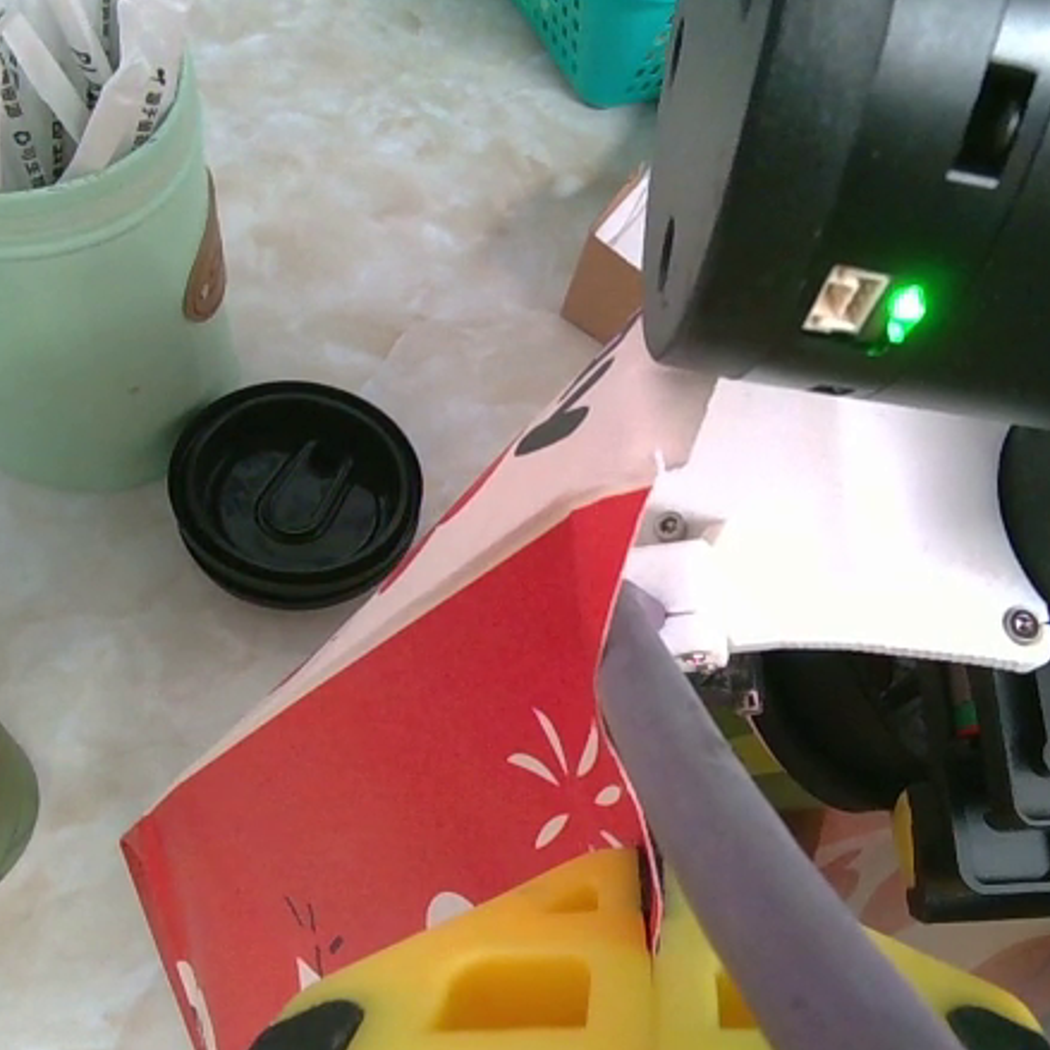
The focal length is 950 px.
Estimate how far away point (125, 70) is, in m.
0.228
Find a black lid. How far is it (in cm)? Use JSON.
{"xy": [295, 481], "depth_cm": 36.8}
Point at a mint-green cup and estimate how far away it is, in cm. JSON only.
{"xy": [60, 319], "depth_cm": 27.5}
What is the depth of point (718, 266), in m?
0.070
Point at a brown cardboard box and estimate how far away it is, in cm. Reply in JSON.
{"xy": [603, 295], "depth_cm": 43.3}
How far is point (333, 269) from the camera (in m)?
0.433
